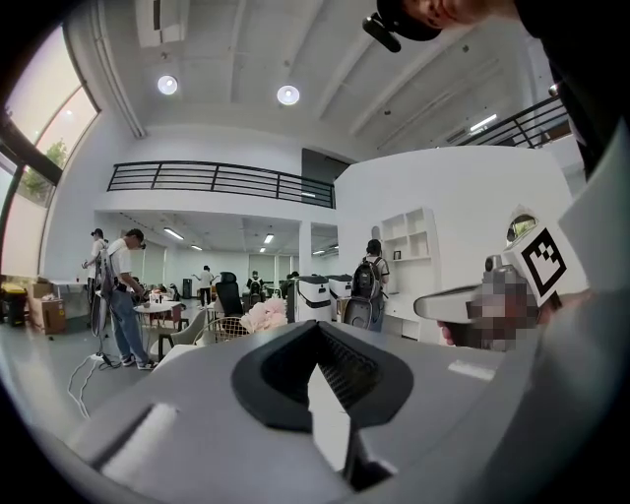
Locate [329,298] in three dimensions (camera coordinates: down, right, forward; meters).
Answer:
(0.862, 0.257, 2.519)

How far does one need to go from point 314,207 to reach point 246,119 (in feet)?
11.140

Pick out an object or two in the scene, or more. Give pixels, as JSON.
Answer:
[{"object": "flowers", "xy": [264, 316]}]

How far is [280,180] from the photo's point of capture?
3591 mm

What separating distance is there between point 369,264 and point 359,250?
1425mm

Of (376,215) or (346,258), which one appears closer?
(376,215)

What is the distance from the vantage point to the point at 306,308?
228.3 centimetres

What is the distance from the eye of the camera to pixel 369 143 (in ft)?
17.610

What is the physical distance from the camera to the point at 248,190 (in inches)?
129.83

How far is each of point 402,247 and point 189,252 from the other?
7696mm

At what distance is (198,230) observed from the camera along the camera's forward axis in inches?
162.20

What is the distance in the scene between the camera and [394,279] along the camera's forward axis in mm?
2252

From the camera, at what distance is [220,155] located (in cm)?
306.7

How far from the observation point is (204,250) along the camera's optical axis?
18.958ft

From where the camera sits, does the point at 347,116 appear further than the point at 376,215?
Yes

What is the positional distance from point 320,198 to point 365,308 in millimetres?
3425

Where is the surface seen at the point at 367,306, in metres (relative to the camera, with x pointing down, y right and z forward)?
(0.651, 0.604, 1.580)

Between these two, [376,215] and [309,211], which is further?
[309,211]
